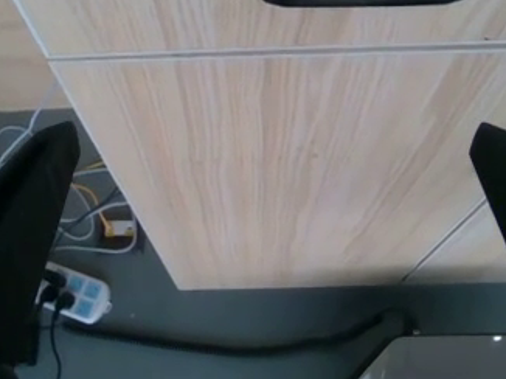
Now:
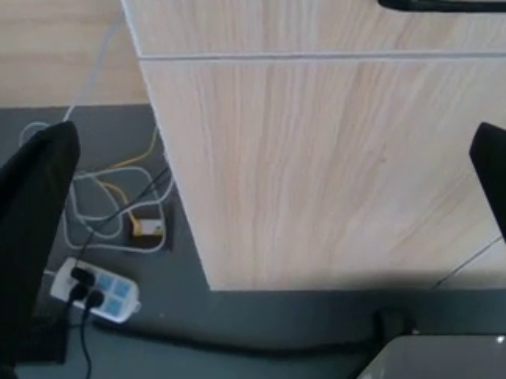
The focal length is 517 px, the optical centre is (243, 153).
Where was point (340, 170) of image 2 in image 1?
[275, 166]
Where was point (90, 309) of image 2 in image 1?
[60, 311]
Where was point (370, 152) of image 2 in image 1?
[299, 148]
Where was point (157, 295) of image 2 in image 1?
[128, 296]
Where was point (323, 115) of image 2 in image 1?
[243, 112]
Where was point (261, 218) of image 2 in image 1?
[209, 215]
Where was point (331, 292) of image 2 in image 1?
[299, 290]
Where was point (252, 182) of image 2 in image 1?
[190, 180]
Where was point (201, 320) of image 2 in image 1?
[169, 320]
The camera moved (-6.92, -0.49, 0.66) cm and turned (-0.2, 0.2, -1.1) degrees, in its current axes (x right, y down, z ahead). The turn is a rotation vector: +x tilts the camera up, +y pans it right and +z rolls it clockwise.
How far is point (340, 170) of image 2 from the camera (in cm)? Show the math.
In image 1: (275, 166)
Lens distortion: small
With the camera's turn undone = (275, 166) rotated by (0.2, -0.2, 1.1) degrees = (273, 165)
Shift in x = 273 − 340 = -67 px
Pixels from centre = 273 − 243 = 30 px
Depth = (focal length × move right − pixels from centre × move ahead) ÷ shift = (517 × (-6.92) − 30 × 0.66) ÷ (-67) = (-3577.64 − 19.8) ÷ (-67) = -3597.44 ÷ (-67) = 53.7 cm
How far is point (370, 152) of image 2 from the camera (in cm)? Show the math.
In image 1: (299, 148)
Lens distortion: small
With the camera's turn undone = (299, 148) rotated by (0.2, -0.2, 1.1) degrees = (297, 147)
Shift in x = 297 − 370 = -73 px
Pixels from centre = 297 − 243 = 54 px
Depth = (focal length × move right − pixels from centre × move ahead) ÷ shift = (517 × (-6.92) − 54 × 0.66) ÷ (-73) = (-3577.64 − 35.64) ÷ (-73) = -3613.28 ÷ (-73) = 49.5 cm
